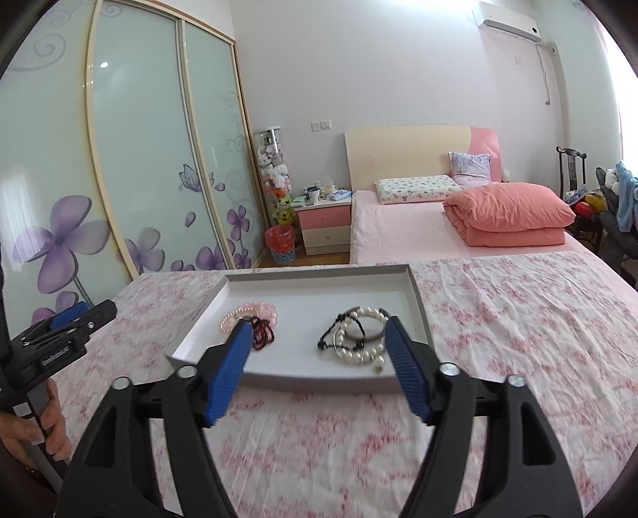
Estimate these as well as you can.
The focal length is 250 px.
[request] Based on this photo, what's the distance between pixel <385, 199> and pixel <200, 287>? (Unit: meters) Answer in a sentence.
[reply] The Euclidean distance from pixel <385, 199> to pixel <200, 287> measures 1.52m.
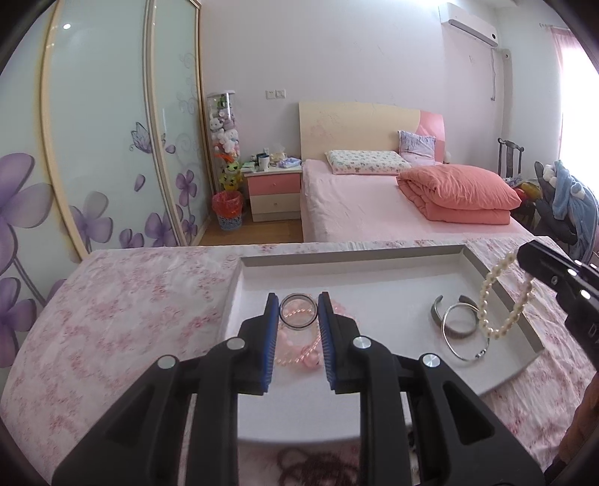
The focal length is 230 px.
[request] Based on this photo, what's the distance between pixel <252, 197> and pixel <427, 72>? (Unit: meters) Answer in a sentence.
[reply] The Euclidean distance from pixel <252, 197> to pixel <427, 72> measures 2.19m.
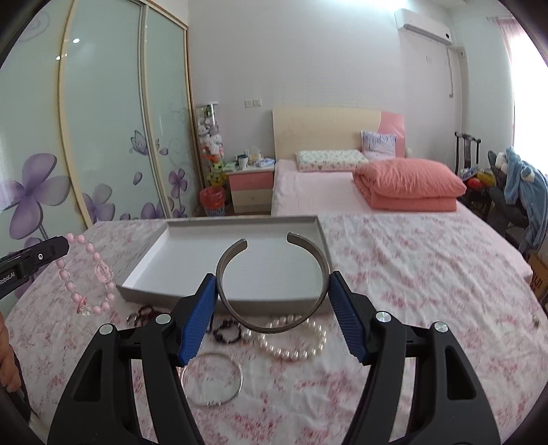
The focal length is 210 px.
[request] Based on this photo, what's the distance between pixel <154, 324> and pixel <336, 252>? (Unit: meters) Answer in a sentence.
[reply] The Euclidean distance from pixel <154, 324> to pixel <336, 252> measures 0.33m.
